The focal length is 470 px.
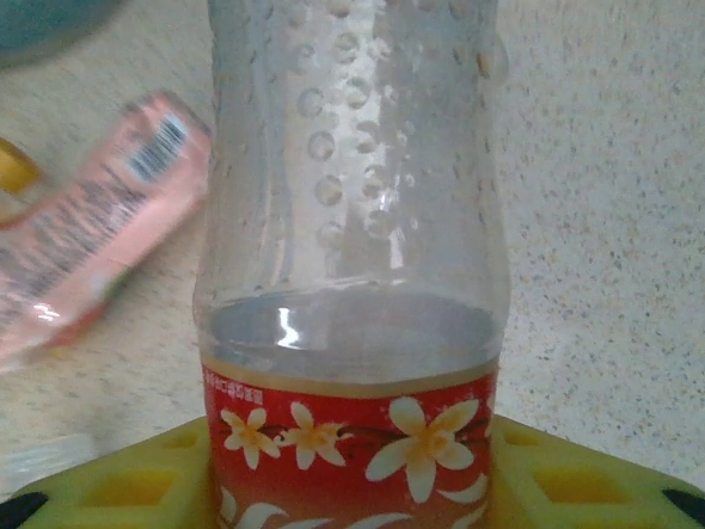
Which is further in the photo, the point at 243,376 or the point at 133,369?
the point at 133,369

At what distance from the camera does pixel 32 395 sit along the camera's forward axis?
26.9 centimetres

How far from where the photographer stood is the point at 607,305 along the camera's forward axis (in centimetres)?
26.8

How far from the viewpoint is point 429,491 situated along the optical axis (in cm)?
6.3

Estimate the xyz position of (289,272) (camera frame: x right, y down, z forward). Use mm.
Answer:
(-9, 1, 67)

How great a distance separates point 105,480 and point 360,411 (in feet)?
0.133

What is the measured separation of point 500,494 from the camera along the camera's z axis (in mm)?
71

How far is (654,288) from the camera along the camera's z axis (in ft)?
0.881

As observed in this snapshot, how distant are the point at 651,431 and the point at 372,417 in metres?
0.262

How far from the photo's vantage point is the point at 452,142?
68 millimetres

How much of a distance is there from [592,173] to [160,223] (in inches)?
9.75

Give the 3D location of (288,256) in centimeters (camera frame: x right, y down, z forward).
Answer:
(-0.9, -0.1, 6.7)

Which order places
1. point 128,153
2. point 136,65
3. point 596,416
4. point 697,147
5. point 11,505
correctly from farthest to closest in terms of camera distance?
point 136,65 > point 697,147 > point 596,416 > point 128,153 > point 11,505

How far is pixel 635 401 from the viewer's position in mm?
258

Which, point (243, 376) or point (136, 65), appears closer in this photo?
point (243, 376)

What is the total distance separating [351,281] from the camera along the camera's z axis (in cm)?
6.5

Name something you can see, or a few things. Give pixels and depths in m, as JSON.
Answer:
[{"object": "red-capped bottle", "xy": [354, 216], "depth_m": 0.066}, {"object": "pink bottle", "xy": [79, 228], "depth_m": 0.224}]

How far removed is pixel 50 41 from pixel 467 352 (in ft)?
1.134
